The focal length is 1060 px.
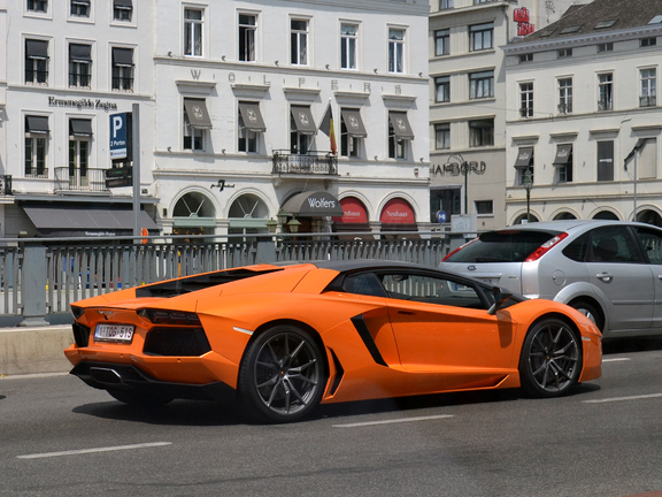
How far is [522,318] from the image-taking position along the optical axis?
9.04 meters

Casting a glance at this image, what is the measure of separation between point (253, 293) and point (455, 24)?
228ft

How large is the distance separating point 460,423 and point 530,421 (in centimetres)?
54

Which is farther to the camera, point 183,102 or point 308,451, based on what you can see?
point 183,102

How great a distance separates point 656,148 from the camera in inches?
2497

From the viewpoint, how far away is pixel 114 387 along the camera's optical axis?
8048mm

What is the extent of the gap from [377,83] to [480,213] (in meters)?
22.0

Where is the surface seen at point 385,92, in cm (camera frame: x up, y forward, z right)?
(811, 5506, 284)

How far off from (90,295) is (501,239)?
4946 mm

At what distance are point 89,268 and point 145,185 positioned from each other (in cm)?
3632

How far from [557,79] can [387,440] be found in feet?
208

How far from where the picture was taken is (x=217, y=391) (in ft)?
24.6

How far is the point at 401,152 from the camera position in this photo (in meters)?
55.9

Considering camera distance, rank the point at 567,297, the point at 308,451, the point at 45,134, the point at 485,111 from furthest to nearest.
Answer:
1. the point at 485,111
2. the point at 45,134
3. the point at 567,297
4. the point at 308,451

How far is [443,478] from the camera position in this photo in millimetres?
6076

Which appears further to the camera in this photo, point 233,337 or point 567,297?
point 567,297

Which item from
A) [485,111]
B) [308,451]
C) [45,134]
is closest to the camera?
[308,451]

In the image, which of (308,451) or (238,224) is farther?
(238,224)

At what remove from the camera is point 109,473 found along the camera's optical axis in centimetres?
615

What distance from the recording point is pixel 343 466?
6352 mm

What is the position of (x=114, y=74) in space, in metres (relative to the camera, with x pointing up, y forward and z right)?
(7.99, 48.42, -9.94)

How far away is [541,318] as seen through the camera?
362 inches

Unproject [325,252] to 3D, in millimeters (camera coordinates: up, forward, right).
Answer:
(-56, 14820, -73)
